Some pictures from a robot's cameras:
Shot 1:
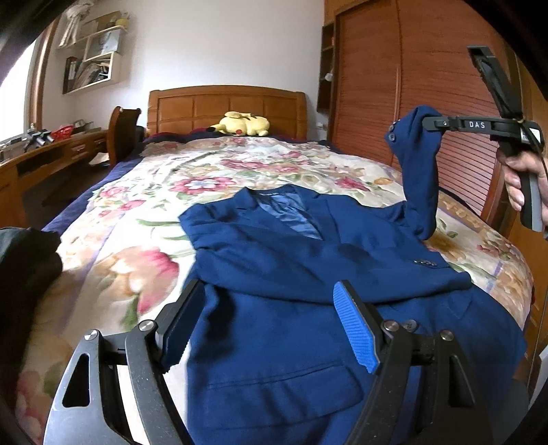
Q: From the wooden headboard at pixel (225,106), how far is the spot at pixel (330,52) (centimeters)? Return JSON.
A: {"answer_cm": 110.1}
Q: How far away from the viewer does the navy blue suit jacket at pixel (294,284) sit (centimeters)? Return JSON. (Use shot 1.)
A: {"answer_cm": 23.8}
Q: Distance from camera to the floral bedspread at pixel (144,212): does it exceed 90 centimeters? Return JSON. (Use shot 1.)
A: {"answer": false}
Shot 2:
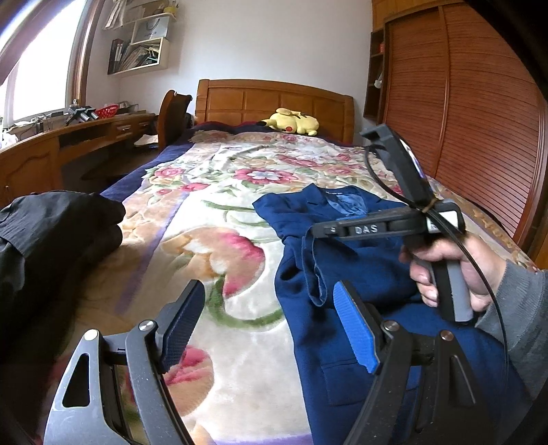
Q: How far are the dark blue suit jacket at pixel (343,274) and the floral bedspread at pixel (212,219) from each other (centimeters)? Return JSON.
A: {"answer_cm": 24.1}
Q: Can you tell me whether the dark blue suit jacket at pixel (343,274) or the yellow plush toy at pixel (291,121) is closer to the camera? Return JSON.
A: {"answer": "dark blue suit jacket"}
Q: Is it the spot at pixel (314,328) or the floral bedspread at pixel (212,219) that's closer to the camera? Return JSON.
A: {"answer": "spot at pixel (314,328)"}
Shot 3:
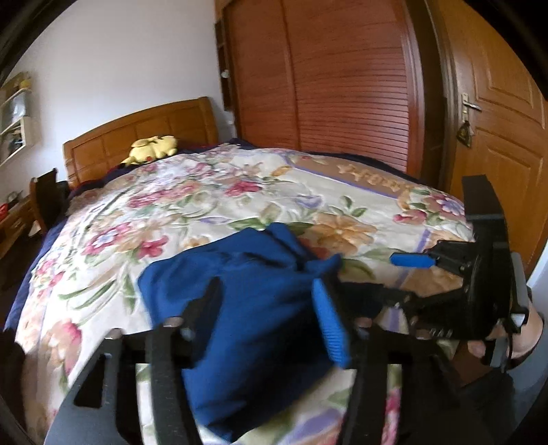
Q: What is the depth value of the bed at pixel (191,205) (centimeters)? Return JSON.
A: {"answer_cm": 63.5}
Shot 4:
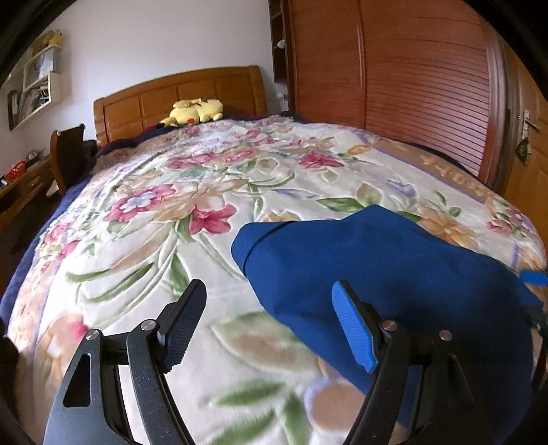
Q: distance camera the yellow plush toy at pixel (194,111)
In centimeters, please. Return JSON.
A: {"answer_cm": 116.1}
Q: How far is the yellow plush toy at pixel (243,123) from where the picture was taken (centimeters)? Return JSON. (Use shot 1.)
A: {"answer_cm": 139.0}
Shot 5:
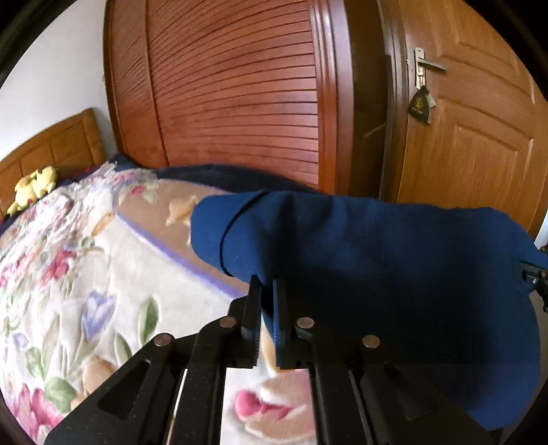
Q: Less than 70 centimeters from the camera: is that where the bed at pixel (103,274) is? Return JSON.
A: {"answer": true}
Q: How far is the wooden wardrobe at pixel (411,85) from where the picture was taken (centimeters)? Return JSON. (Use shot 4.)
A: {"answer_cm": 55.1}
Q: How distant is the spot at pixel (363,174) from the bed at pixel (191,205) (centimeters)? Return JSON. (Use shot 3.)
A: {"answer_cm": 55.6}
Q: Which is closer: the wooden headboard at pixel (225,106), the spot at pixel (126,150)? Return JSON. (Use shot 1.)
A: {"answer": "spot at pixel (126,150)"}
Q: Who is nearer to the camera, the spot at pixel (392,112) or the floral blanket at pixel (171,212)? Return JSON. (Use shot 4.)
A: {"answer": "floral blanket at pixel (171,212)"}
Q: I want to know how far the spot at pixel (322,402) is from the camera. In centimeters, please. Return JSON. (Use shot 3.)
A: {"answer_cm": 15.0}
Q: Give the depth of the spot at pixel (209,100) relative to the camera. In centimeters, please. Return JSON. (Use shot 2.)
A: {"answer_cm": 142.7}
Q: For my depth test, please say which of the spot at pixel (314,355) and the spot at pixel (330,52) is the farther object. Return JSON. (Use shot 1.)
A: {"answer": "spot at pixel (330,52)"}
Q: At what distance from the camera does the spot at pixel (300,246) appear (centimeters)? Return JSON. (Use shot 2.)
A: {"answer_cm": 26.3}
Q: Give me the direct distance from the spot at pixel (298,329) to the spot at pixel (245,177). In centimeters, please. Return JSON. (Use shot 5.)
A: {"answer_cm": 37.8}
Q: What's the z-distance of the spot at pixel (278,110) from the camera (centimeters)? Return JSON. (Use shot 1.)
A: {"answer_cm": 161.0}
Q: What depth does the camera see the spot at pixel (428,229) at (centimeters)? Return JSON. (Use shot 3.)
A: {"answer_cm": 35.7}
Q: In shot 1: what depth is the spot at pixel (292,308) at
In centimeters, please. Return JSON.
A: {"answer_cm": 21.4}
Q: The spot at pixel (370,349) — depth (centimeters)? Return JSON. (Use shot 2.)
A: {"answer_cm": 6.3}
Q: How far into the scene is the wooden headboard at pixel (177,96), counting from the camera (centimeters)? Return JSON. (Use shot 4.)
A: {"answer_cm": 121.5}
